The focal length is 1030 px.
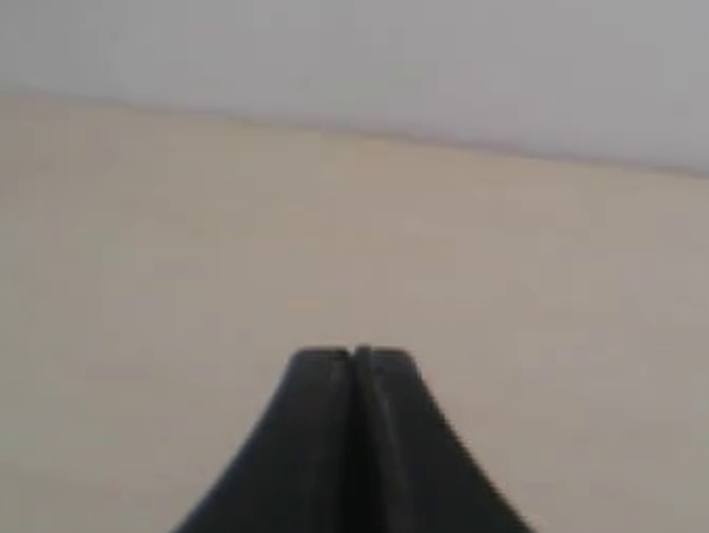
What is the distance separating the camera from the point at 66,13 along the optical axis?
63.8 cm

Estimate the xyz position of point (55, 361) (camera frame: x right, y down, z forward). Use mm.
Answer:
(-128, 40, 451)

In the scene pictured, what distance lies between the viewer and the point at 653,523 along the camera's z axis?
0.416 meters

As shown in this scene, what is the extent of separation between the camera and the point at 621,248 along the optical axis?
0.596 metres

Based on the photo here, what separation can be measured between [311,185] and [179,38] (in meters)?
0.134

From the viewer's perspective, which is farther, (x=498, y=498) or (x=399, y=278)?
(x=399, y=278)

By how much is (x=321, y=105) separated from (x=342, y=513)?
59.1 cm

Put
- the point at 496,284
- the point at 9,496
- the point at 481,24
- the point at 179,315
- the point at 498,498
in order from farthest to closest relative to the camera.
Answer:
the point at 481,24, the point at 496,284, the point at 179,315, the point at 9,496, the point at 498,498

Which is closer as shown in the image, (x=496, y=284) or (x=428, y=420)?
(x=428, y=420)

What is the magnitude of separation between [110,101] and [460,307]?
0.963 feet

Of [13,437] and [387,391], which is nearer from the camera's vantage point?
[387,391]

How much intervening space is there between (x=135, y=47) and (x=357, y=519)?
0.589 meters

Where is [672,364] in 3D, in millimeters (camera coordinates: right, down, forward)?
(153, 46, 506)

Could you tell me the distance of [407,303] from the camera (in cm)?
52.1

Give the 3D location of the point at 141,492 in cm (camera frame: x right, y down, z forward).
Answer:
(-7.9, 8.3, 39.6)

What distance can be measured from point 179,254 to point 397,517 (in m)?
0.461

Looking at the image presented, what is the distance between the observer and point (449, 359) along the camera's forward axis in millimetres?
488

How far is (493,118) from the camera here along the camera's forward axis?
2.226 feet

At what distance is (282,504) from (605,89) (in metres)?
0.619

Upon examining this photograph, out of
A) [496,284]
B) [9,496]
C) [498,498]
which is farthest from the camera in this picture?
[496,284]

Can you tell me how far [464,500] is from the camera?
86 mm

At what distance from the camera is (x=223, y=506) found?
0.085 metres

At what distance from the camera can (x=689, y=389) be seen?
492 millimetres
